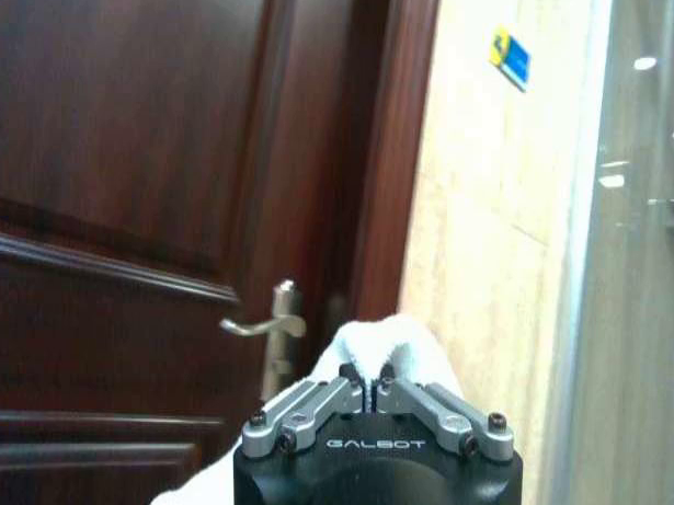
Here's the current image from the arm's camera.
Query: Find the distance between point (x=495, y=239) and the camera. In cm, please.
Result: 63.1 cm
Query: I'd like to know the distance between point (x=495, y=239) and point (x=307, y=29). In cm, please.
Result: 41.7 cm
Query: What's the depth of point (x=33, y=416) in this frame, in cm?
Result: 40.0 cm
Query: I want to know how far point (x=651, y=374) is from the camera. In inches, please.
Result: 25.9 in
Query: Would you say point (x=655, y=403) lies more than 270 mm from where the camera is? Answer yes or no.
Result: yes
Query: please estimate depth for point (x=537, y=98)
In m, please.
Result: 0.702 m
